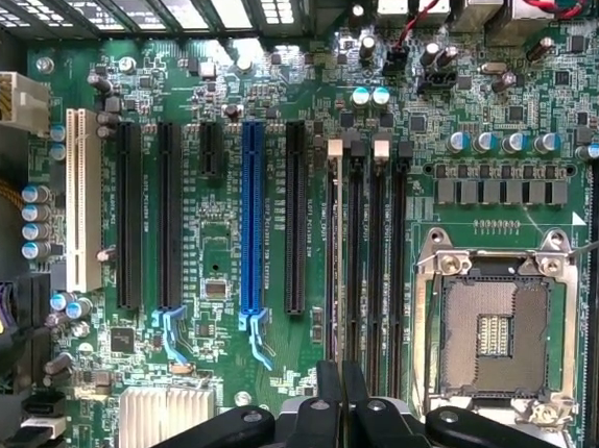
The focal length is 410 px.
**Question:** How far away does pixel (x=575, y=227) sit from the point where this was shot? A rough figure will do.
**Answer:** Estimated at 0.19 metres.

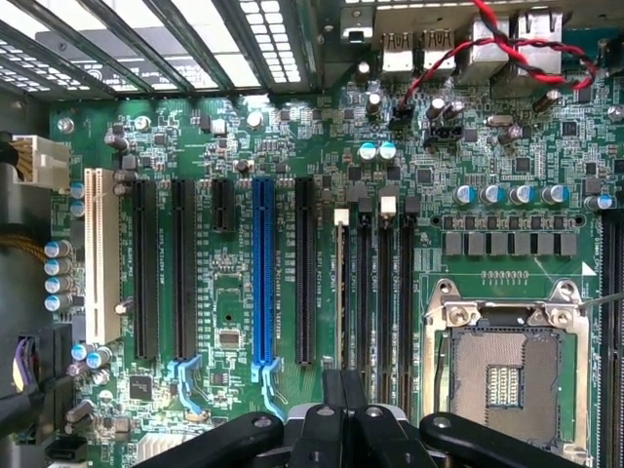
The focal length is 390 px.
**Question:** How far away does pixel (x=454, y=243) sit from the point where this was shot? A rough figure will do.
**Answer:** Estimated at 0.18 metres.

